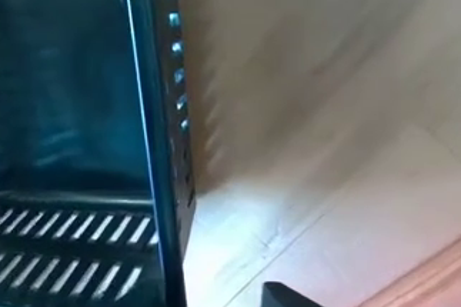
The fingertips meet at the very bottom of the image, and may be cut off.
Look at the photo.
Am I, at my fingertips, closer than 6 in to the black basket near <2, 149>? Yes.
